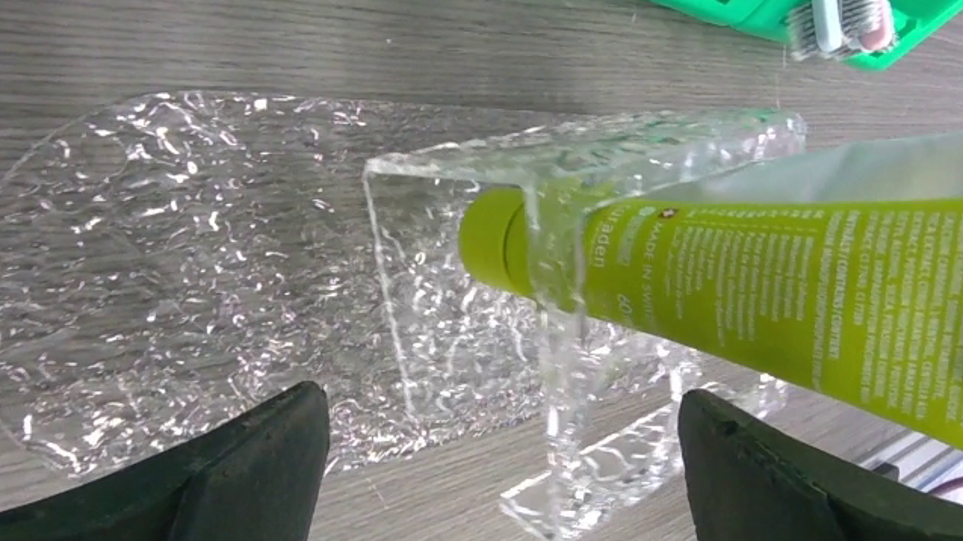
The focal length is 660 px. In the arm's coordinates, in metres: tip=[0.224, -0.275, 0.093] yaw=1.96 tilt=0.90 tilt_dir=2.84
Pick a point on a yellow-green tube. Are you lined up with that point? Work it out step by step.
Yellow-green tube: at (883, 299)
Where the gripper would land if lowered vertically: (353, 341)
Error right in the picture ≈ 0.025 m
Error up in the picture ≈ 0.032 m
Picture right, in the arm's axes = (cos(yaw), sin(yaw)) = (cos(1.96), sin(1.96)) = (-0.379, 0.925)
Picture up, in the arm's axes = (-sin(yaw), cos(yaw)) = (-0.925, -0.379)
Move = error right × picture right + error up × picture up = 0.025 × (-0.379, 0.925) + 0.032 × (-0.925, -0.379) = (-0.039, 0.011) m
Target = tip + move = (0.224, -0.275) + (-0.039, 0.011) = (0.185, -0.264) m
Distance to move = √((-0.039)² + 0.011²) = 0.041 m
Lined up (within 0.02 m)? 0.041 ≥ 0.02, so no
